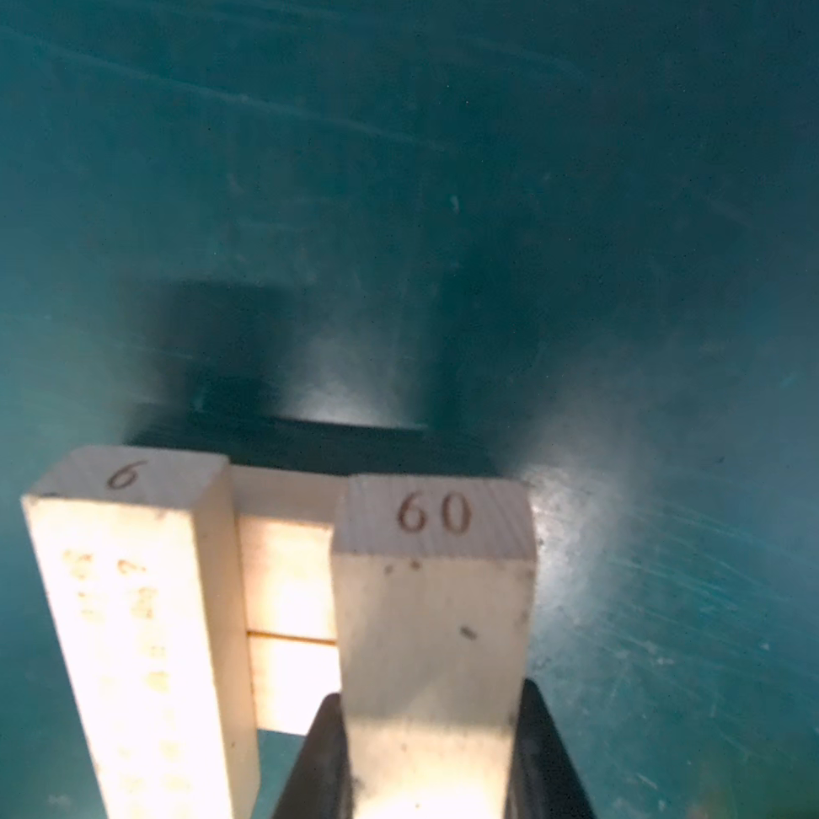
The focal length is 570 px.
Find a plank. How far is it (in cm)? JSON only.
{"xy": [432, 550], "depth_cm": 6.3}
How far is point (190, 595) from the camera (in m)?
0.084
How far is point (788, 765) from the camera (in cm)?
12.9
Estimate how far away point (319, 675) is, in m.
0.107
